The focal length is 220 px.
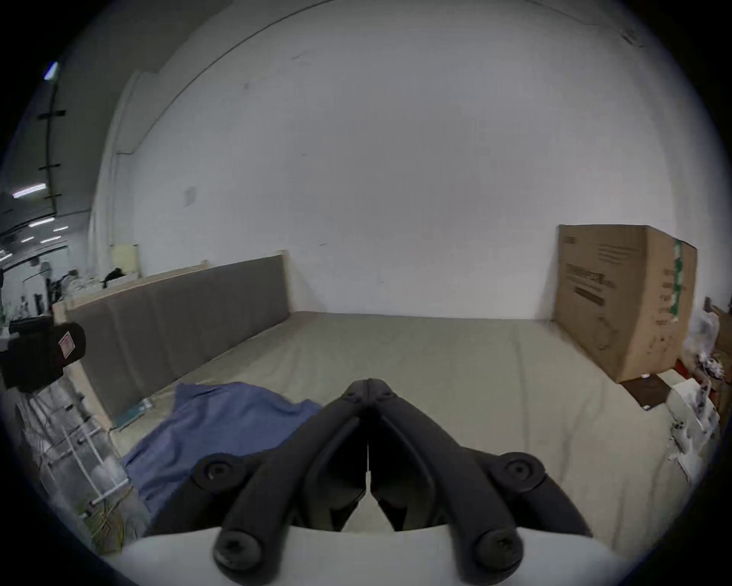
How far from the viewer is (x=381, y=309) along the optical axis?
1.148 m

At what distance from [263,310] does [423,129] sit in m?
1.216

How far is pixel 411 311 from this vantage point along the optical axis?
1.101 meters

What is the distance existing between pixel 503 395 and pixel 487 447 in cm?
18.5

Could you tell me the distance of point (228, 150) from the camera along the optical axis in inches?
46.68

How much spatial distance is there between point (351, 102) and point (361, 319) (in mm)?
1202

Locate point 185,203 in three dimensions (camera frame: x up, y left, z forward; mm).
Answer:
(850, 1698, 1456)

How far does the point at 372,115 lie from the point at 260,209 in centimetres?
87.8

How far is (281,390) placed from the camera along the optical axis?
550 mm

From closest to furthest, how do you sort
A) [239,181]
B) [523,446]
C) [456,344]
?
[523,446] → [456,344] → [239,181]

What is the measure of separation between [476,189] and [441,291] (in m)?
0.526

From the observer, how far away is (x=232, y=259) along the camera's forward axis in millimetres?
1404

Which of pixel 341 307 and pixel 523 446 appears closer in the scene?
pixel 523 446

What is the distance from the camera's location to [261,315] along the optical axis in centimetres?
100.8

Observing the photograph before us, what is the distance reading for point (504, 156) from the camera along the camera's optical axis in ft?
2.498

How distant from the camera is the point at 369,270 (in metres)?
1.119

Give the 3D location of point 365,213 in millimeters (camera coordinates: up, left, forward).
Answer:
(403, 0, 1049)

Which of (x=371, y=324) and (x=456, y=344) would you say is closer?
(x=456, y=344)

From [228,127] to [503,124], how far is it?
1.868 m

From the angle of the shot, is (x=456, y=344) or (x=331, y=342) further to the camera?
(x=331, y=342)

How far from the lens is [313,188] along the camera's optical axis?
1090mm

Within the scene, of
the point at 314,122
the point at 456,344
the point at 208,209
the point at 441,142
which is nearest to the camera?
the point at 456,344

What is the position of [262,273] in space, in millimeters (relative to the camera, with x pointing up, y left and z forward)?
(102, 530, 1030)
